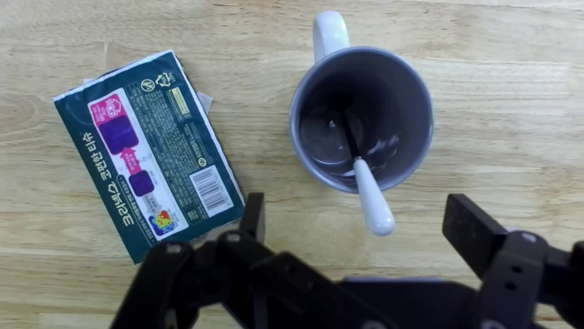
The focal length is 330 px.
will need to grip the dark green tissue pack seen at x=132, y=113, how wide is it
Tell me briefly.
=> Best guess: 0.108 meters.
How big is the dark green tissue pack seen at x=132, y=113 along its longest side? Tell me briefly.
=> I make the dark green tissue pack seen at x=132, y=113 about 0.159 meters.
